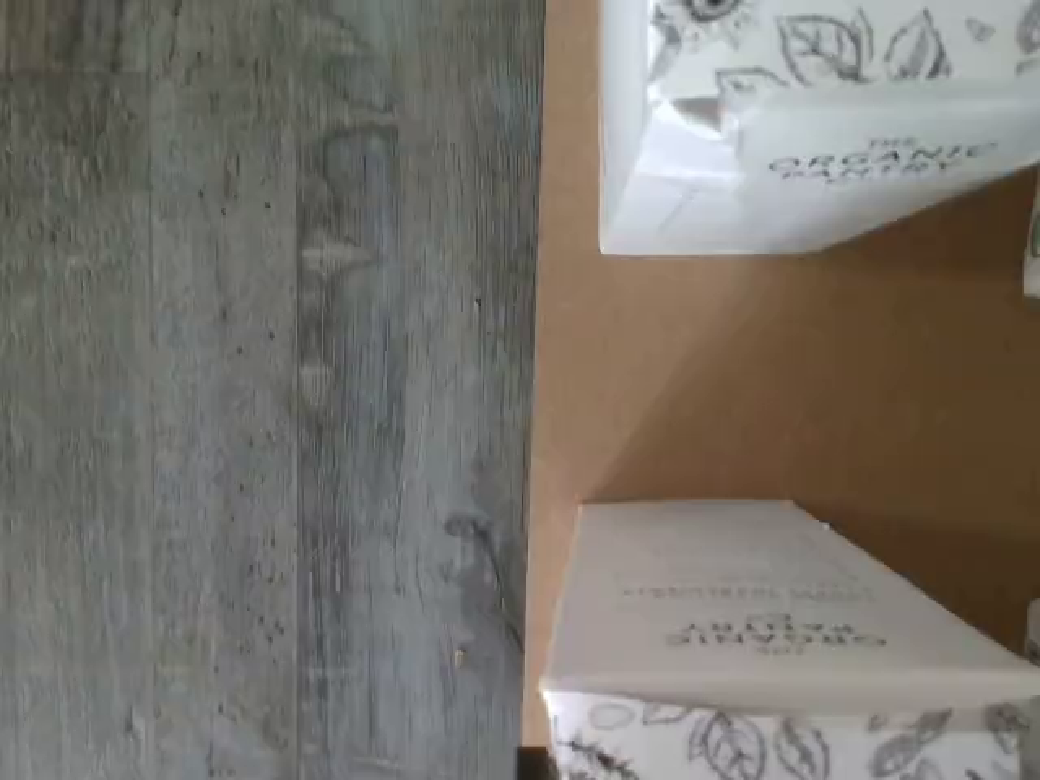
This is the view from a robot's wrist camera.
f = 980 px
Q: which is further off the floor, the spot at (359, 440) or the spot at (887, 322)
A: spot at (887, 322)
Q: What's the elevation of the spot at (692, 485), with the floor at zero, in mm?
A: 75
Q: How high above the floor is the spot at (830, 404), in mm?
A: 78
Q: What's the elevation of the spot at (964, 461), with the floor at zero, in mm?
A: 82
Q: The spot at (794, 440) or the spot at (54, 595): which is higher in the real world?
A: spot at (794, 440)
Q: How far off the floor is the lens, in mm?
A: 375
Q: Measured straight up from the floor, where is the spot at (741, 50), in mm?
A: 257
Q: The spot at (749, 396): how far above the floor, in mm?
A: 76
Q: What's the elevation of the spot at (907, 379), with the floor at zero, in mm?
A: 80
